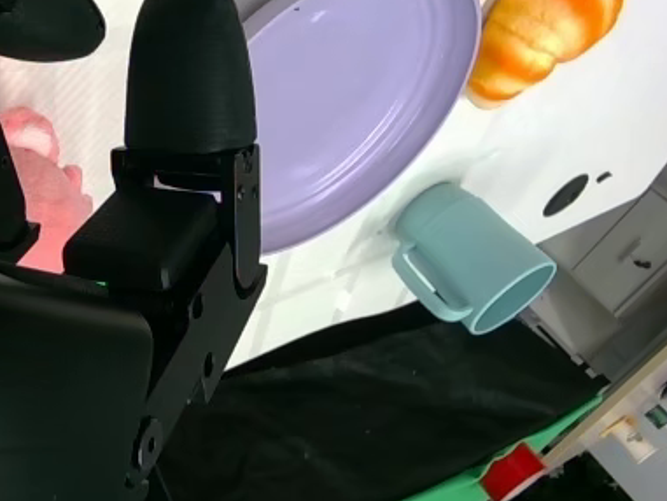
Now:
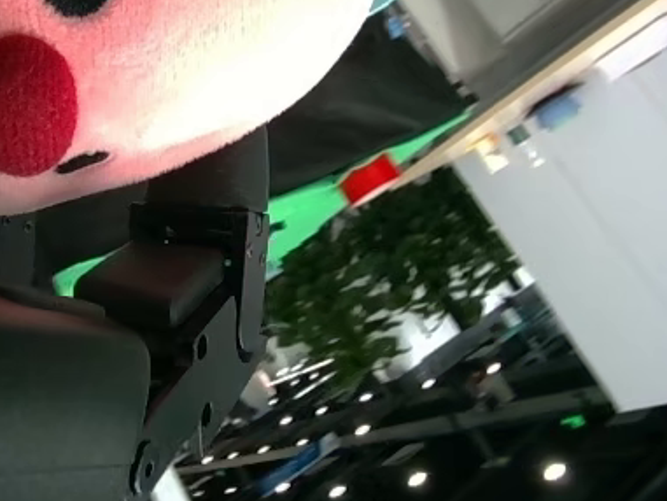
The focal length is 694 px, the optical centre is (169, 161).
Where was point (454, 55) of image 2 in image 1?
[566, 331]
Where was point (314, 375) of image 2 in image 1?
out of view
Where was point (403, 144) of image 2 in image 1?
[540, 432]
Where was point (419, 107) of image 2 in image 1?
[550, 392]
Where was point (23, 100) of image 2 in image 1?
moved
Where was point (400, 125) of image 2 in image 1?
[532, 411]
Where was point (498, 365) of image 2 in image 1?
out of view
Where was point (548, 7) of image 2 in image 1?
[654, 279]
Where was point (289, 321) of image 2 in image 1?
out of view
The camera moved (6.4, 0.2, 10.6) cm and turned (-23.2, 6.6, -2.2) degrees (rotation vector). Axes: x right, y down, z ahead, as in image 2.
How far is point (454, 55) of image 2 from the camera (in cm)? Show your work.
In image 1: (566, 331)
Lens distortion: small
With the camera's turn undone = (566, 331) rotated by (23.2, -6.6, 2.2) degrees = (458, 57)
Disparity in x = 458 - 454 = 4 px, too small to triangulate
Estimated depth ~ 228.7 cm
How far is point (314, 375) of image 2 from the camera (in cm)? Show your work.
In image 1: out of view, so can't triangulate
Estimated depth ~ 486.0 cm
